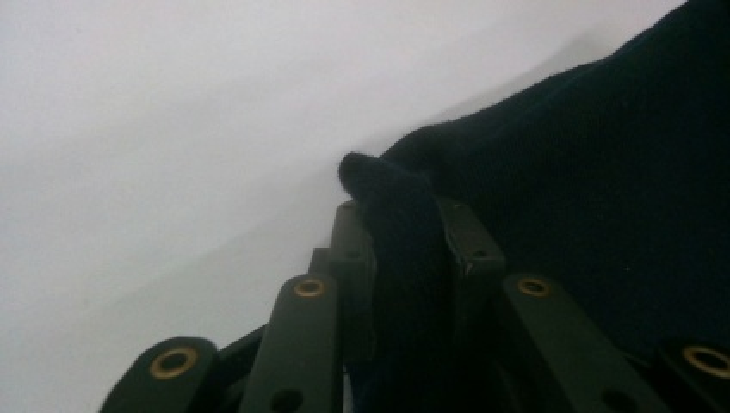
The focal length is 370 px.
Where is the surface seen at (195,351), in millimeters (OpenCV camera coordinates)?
(-27, 23, 59)

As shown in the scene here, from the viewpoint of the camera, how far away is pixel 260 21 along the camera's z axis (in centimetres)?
16.1

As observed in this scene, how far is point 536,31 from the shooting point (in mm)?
214

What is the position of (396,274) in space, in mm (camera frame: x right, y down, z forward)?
(7, 15, 84)

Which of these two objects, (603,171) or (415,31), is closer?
(603,171)

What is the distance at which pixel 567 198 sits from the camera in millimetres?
136

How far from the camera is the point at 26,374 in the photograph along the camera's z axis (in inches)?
3.21

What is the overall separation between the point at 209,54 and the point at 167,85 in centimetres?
2.2

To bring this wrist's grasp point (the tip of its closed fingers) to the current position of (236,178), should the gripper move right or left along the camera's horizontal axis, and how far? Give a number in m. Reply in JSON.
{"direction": "left", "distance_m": 0.051}

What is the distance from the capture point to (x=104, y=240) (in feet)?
0.33

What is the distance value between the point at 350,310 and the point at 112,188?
0.08m

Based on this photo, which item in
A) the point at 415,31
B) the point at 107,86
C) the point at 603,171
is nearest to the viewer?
the point at 107,86

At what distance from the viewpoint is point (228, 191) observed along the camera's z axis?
0.12m

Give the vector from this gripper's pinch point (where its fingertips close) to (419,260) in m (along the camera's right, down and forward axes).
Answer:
(0.002, 0.006, -0.028)

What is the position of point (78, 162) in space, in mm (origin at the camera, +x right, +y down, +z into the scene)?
(-85, -13, 109)

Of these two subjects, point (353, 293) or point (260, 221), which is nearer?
point (353, 293)

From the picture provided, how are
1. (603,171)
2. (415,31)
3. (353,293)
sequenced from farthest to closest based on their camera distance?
(415,31) → (603,171) → (353,293)

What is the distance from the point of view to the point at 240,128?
5.10 inches

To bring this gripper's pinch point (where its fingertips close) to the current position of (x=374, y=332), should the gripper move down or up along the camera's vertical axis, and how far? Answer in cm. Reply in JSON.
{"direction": "down", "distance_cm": 2.1}

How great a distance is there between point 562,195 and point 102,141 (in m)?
0.16

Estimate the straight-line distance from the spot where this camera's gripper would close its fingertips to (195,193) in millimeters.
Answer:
63

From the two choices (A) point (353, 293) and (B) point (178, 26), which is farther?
(B) point (178, 26)

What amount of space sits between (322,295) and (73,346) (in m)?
0.07

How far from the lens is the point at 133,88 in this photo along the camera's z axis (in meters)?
0.13

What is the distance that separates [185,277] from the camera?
100 millimetres

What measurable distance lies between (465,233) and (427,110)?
0.279 feet

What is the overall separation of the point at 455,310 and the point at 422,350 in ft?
0.04
